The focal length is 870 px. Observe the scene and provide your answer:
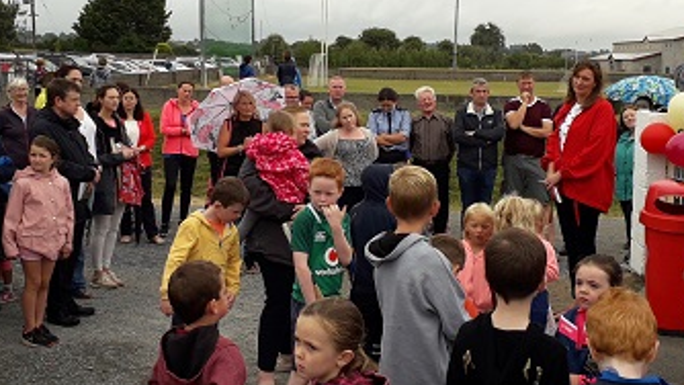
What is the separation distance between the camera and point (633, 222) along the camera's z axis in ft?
26.8

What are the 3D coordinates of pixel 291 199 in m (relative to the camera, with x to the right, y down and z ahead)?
(-0.31, 0.04, 5.34)

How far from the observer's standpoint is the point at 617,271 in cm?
361

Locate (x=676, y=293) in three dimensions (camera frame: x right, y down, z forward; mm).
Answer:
(2379, 716, 6211)

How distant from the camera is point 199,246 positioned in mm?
4651

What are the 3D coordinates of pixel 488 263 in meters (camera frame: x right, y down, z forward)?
(0.48, 0.23, 2.85)

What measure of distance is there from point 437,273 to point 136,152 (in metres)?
5.17

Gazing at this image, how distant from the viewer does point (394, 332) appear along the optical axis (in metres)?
3.60

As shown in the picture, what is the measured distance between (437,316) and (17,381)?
317 cm

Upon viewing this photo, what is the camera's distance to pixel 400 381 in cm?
358

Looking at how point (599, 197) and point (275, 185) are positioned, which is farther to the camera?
point (599, 197)

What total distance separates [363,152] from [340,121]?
36 centimetres

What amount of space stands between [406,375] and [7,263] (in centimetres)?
485

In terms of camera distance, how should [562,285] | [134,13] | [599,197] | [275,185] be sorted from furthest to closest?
[134,13] > [562,285] > [599,197] > [275,185]

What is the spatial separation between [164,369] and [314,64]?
44565mm

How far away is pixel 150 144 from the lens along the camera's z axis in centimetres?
892

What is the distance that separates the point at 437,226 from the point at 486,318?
7011 mm

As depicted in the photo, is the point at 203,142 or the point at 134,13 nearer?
the point at 203,142

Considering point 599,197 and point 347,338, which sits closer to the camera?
point 347,338

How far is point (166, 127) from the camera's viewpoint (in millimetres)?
9707

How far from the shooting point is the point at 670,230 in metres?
6.09

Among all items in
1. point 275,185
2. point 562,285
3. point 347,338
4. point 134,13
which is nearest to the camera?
point 347,338

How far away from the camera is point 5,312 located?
22.9ft
